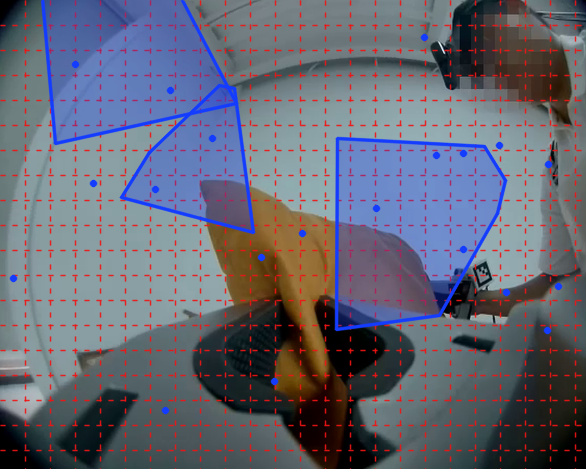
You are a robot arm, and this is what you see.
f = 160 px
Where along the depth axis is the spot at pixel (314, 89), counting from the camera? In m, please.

Roughly 0.961 metres.

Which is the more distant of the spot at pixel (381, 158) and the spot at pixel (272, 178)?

The spot at pixel (272, 178) is farther.

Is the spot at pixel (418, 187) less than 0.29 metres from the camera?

No

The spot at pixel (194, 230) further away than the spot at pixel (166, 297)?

Yes

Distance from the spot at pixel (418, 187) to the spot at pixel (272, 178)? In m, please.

Roughly 0.879 metres in a straight line.

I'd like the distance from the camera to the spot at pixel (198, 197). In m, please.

About 1.012 metres from the camera.

